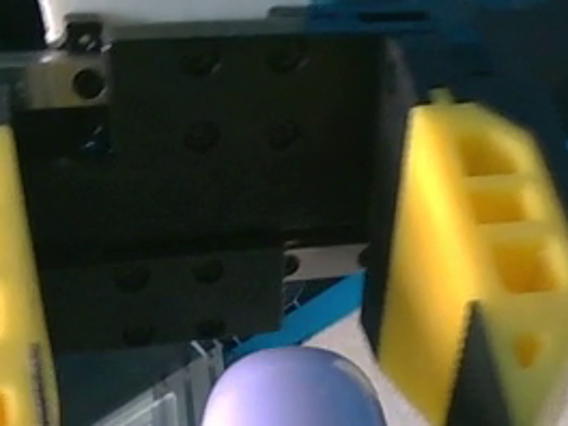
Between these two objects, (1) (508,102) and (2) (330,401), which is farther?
(1) (508,102)

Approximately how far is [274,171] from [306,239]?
0.02 meters

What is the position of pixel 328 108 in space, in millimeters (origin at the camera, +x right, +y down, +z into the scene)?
(9, -20, 170)

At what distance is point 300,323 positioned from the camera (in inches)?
32.48

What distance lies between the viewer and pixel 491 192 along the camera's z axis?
0.14 metres

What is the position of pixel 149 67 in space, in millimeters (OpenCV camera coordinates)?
(-24, -26, 158)

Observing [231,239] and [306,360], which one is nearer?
[306,360]

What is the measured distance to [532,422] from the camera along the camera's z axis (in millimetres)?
118

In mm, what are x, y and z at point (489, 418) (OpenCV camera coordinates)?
(30, 30, 121)

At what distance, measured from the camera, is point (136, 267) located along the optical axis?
17.2 centimetres

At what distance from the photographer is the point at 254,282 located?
180 mm

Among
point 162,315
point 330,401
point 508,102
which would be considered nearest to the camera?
point 330,401

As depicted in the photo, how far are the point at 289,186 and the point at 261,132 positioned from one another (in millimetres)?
13

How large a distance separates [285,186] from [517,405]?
0.07m

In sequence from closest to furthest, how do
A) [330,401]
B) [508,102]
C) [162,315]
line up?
[330,401]
[508,102]
[162,315]

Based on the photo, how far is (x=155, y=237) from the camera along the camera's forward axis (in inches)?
6.84

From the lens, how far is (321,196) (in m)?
0.18

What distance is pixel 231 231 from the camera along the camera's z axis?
177 mm

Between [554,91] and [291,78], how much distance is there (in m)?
0.68

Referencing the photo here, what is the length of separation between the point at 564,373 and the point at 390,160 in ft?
0.19

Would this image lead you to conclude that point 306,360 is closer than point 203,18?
Yes

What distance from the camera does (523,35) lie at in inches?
30.31

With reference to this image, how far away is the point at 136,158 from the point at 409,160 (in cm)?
5.2
